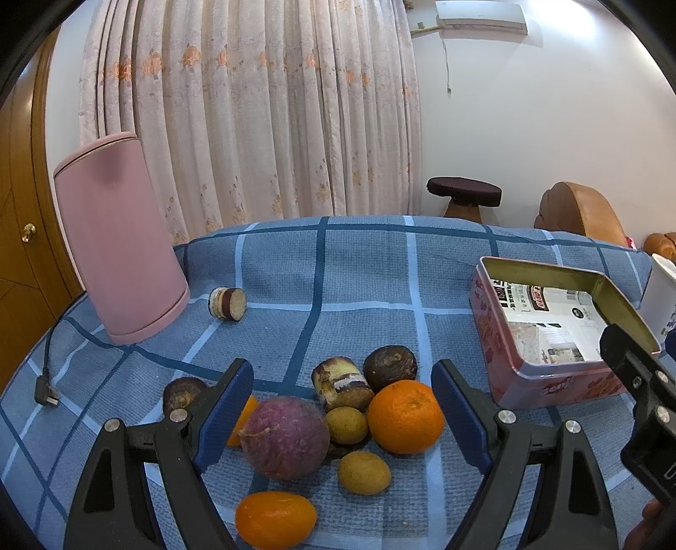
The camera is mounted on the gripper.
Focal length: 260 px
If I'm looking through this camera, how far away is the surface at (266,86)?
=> 83.1 cm.
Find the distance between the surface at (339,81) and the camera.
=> 113.2 cm.
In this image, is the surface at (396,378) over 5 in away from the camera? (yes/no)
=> Yes.
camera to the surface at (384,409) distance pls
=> 13.3 cm.
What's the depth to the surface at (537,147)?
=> 152.5 cm.
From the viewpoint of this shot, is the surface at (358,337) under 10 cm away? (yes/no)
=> No.
